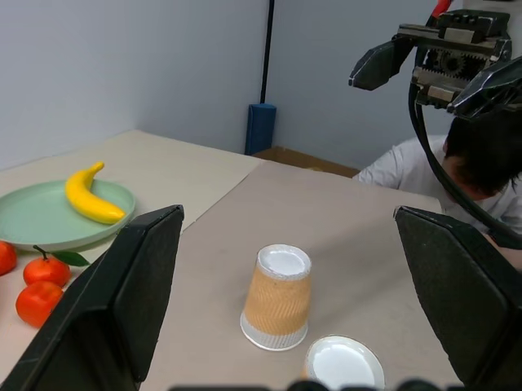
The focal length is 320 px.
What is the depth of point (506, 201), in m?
0.92
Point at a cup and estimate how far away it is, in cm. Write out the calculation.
Location: (274, 317)
Endpoints: (271, 350), (281, 244)
Span in pixels = sqrt((281 - 271)^2 + (350 - 244)^2) = 106 px
Real span: about 10.2 cm
Depth = focal length * real span / span in pixels = 320 * 10.2 / 106 = 30.8 cm
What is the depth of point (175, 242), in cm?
9.3
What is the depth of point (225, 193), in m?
0.60
